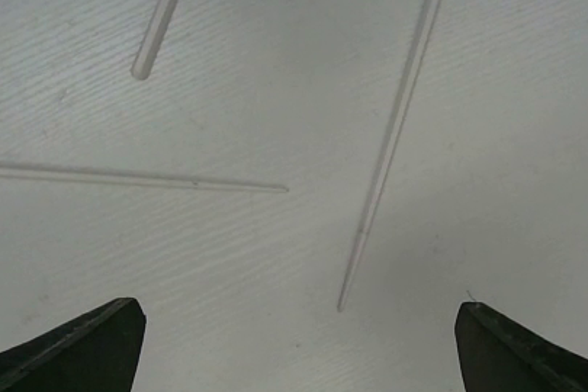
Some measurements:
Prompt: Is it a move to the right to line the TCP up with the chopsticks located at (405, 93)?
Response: Yes

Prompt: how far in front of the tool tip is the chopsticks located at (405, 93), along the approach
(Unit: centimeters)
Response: Around 18.7 cm forward.

